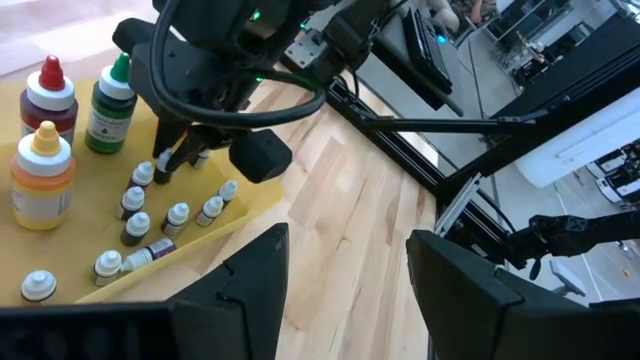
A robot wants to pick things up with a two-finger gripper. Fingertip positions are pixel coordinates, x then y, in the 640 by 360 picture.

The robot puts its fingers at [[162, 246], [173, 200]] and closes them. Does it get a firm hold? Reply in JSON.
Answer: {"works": true}

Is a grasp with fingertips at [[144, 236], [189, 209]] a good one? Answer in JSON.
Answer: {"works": false, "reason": "blocked"}

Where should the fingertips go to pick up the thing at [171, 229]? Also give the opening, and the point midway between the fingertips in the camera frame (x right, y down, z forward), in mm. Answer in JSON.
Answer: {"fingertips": [[154, 214], [190, 232]], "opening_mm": 39, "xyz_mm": [-150, 40, 324]}

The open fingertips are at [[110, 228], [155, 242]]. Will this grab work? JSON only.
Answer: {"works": true}

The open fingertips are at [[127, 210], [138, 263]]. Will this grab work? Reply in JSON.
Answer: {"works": false, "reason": "blocked"}

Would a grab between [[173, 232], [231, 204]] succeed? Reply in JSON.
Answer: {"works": false, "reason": "misses"}

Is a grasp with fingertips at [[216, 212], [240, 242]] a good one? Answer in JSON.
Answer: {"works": false, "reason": "blocked"}

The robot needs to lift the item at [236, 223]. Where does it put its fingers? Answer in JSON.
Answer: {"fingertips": [[198, 234], [219, 247]]}

